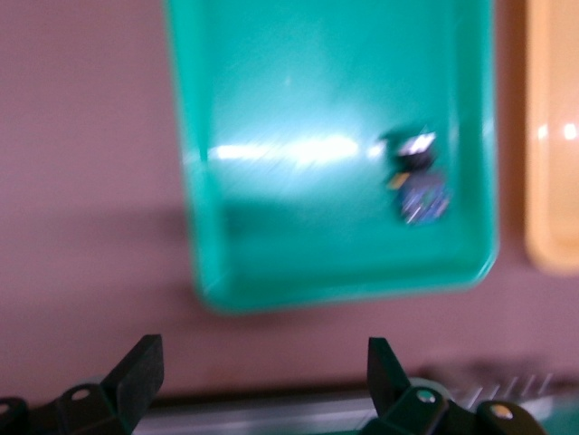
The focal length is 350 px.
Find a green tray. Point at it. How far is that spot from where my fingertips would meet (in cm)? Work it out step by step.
Where the fingertips would meet: pixel (268, 346), depth ~ 16.4 cm
Green tray: pixel (292, 86), depth ~ 29.4 cm
Forward = object depth - fingertip depth = 29.4 - 16.4 = 13.0 cm
Right of the fingertips ~ 1.2 cm
Down from the fingertips ~ -17.1 cm
Total distance = sqrt(forward**2 + right**2 + down**2) = sqrt(13.0**2 + 1.2**2 + (-17.1)**2) = 21.5 cm
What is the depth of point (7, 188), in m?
0.287
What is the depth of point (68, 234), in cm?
29.4
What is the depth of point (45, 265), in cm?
29.6
